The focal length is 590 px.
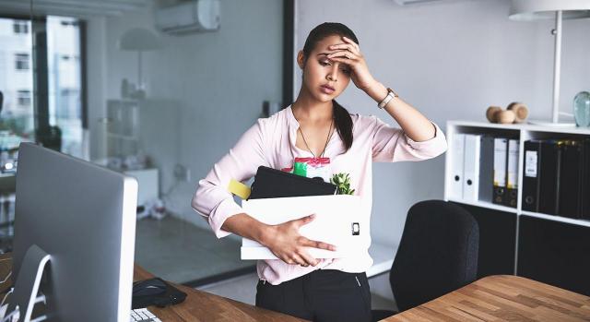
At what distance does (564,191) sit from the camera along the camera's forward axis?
2545mm

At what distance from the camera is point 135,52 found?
3.48 m

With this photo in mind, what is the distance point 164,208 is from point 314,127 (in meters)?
2.20

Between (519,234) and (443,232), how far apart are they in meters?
0.84

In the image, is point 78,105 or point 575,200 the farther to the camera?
point 78,105

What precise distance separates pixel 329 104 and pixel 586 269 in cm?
147

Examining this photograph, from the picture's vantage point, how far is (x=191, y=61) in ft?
12.2

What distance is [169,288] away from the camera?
1754mm

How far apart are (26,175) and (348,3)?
9.76 feet

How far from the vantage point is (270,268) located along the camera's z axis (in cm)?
169

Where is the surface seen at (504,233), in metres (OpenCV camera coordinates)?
(0.99, 0.34, 2.77)

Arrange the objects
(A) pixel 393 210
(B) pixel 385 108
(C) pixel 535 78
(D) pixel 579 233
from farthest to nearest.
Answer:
1. (A) pixel 393 210
2. (C) pixel 535 78
3. (D) pixel 579 233
4. (B) pixel 385 108

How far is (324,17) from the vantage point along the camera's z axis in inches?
160

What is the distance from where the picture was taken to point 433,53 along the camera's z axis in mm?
3391

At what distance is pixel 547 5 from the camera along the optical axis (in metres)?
2.49

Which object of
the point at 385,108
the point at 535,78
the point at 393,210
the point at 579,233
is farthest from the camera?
the point at 393,210

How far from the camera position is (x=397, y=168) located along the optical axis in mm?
3674

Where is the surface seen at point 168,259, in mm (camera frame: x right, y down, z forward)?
(-825, 642, 3838)

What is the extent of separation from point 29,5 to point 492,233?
2.60 meters

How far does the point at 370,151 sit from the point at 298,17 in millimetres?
2665

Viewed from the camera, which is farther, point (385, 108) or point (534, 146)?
point (534, 146)

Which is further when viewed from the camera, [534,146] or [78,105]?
[78,105]

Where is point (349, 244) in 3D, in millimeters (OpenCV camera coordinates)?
(137, 207, 1475)
